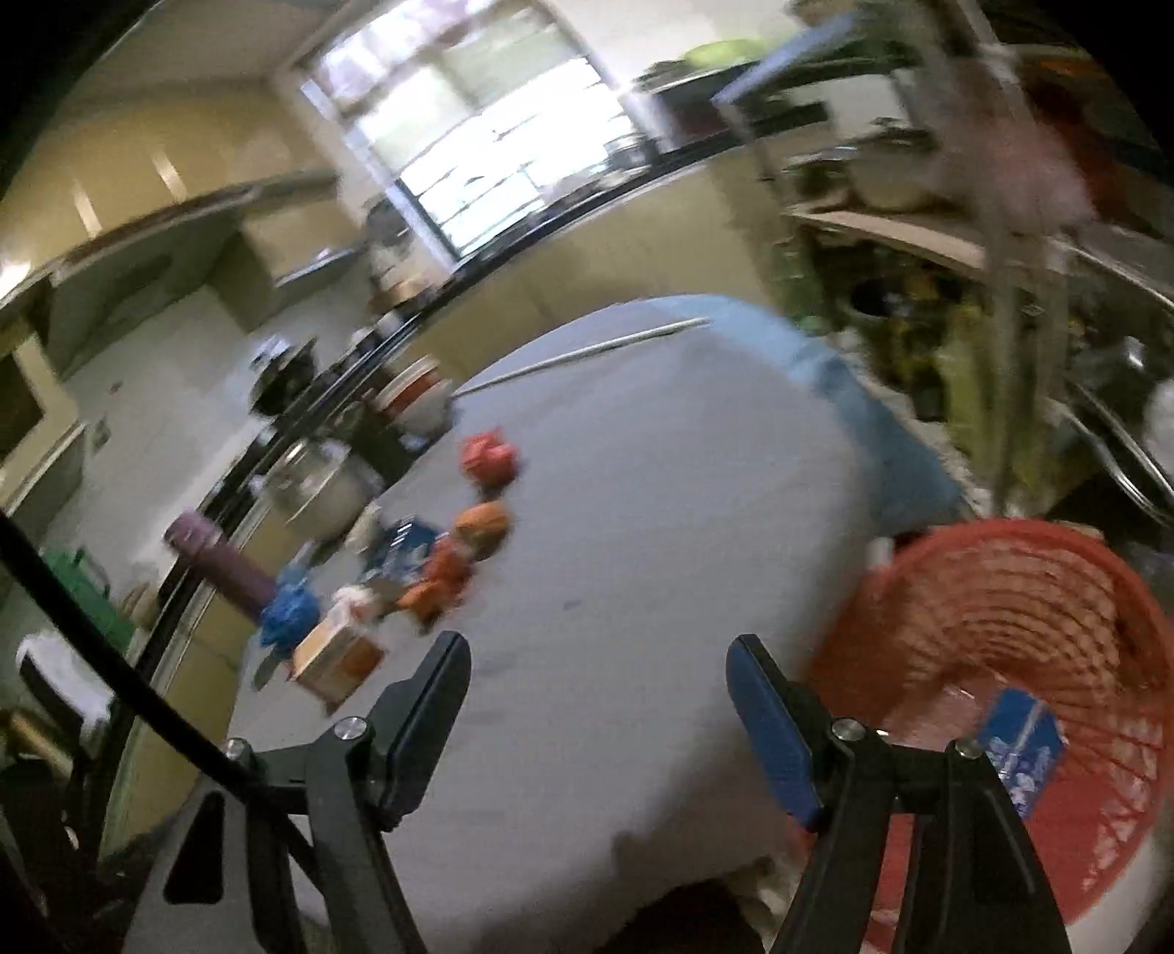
[request] With x increasing rightward, is the step dx from the image centre to the red basket at (902, 654) positive?
[reply] Yes
[request] Once the photo is flipped top to bottom, which side of the frame holds the red basket at (902, 654), right or left?
[reply] Right
